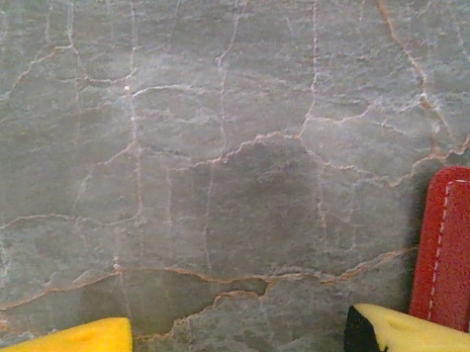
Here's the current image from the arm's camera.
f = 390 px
my fingertips and the red card holder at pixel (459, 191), less than 3.8 inches apart? Return a boolean.
True

